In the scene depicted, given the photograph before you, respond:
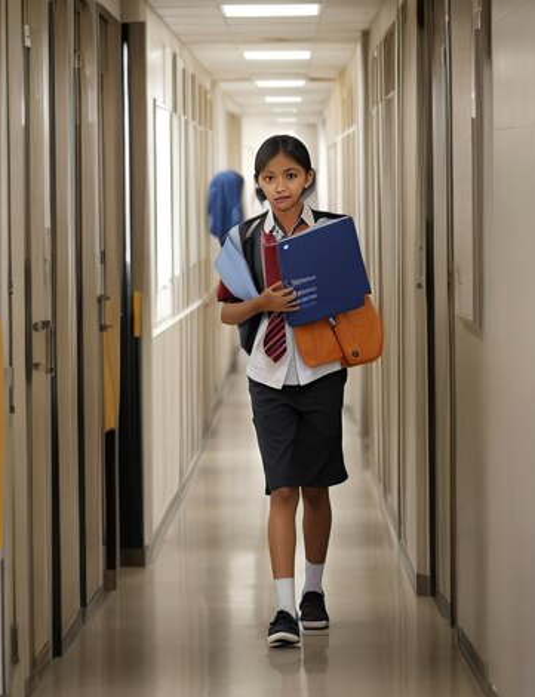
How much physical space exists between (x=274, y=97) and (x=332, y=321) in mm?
11119

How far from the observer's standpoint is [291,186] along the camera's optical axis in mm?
5532

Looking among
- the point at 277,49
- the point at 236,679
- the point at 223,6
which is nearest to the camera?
the point at 236,679

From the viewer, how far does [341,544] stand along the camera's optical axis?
744cm

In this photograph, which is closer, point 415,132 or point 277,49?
point 415,132

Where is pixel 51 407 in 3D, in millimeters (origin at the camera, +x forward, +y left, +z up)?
(5483, 825, -223)

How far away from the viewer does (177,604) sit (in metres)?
6.30

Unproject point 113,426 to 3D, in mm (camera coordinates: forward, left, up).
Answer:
(6822, 731, -369)

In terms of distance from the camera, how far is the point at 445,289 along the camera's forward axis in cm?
569

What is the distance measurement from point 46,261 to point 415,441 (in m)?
2.15

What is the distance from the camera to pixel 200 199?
12409 mm

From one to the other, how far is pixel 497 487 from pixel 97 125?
2861 mm

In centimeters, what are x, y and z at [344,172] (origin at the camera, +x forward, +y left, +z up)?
(1290, -69, 158)

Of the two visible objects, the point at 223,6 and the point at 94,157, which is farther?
the point at 223,6

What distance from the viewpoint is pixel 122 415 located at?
7314mm

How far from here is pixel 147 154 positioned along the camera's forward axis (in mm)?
7421

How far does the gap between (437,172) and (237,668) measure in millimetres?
2172

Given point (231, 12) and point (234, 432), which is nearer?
point (231, 12)

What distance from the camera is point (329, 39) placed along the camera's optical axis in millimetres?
10319

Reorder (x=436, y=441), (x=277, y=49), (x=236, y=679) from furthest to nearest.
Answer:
(x=277, y=49), (x=436, y=441), (x=236, y=679)

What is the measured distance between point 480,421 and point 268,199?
1.34 meters

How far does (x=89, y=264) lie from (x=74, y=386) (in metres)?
0.62

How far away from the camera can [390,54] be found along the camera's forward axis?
805 cm
